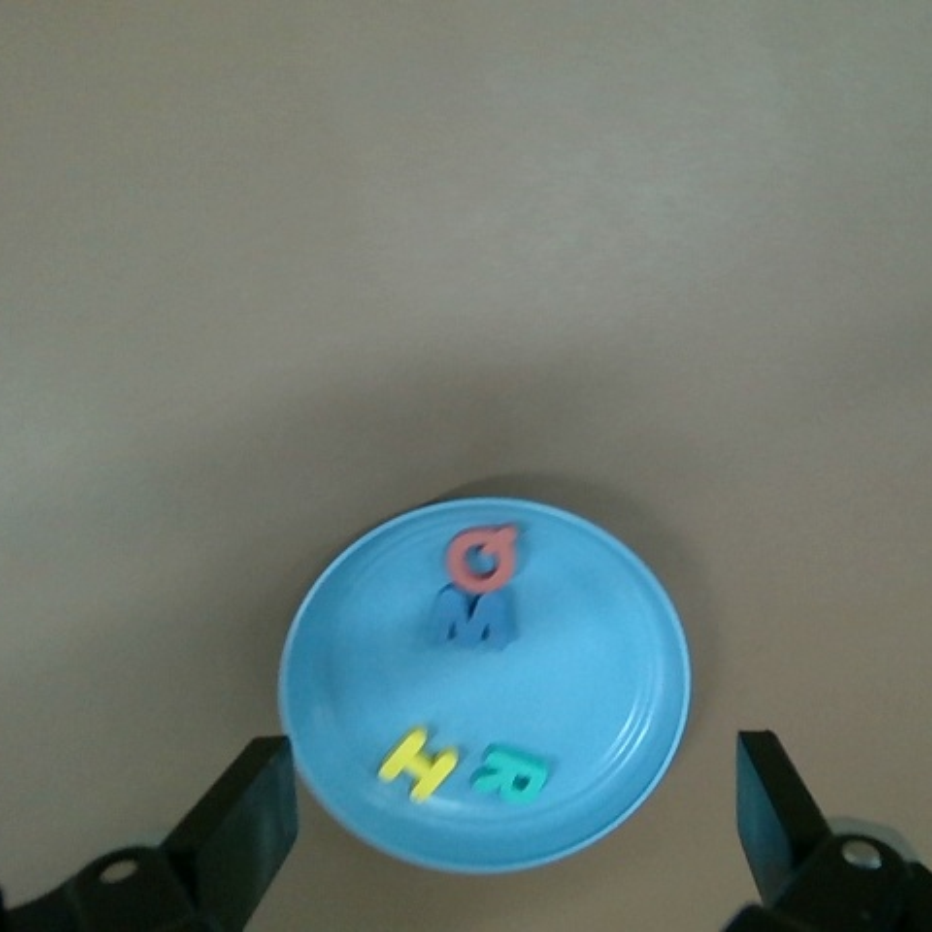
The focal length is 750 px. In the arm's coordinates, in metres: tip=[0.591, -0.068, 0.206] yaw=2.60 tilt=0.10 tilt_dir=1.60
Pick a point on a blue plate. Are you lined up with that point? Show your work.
Blue plate: at (583, 694)
Going straight down, the gripper lands at: (517, 512)
Gap right in the picture ≈ 0.032 m
Gap up in the picture ≈ -0.101 m
Picture right, in the arm's axes = (cos(yaw), sin(yaw)) = (cos(2.60), sin(2.60)) = (-0.857, 0.516)
Picture up, in the arm's axes = (-sin(yaw), cos(yaw)) = (-0.516, -0.857)
Move = gap right × picture right + gap up × picture up = 0.032 × (-0.857, 0.516) + (-0.101) × (-0.516, -0.857) = (0.025, 0.103) m
New position = tip + move = (0.591, -0.068) + (0.025, 0.103) = (0.616, 0.035) m
Distance to move = √(0.025² + 0.103²) = 0.106 m
Lined up (within 0.02 m)? 0.106 ≥ 0.02, so no
